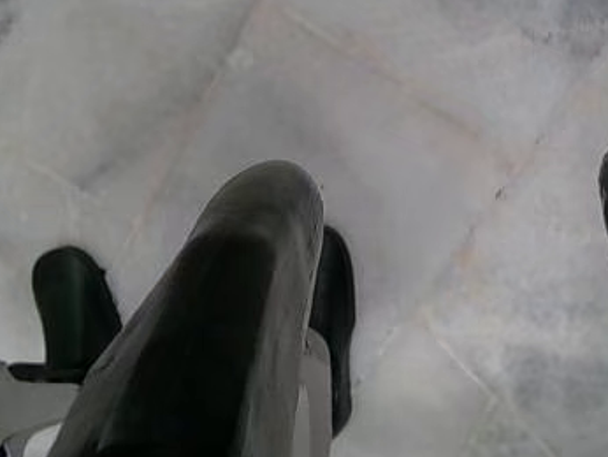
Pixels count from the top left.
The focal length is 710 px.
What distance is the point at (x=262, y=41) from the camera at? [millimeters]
615 mm
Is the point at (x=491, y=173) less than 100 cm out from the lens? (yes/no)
Yes
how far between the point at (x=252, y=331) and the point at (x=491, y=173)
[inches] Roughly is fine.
22 in
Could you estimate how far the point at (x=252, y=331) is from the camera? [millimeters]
67 mm
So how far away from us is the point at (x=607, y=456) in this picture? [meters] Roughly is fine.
0.61 m
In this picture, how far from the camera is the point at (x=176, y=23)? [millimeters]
626 mm
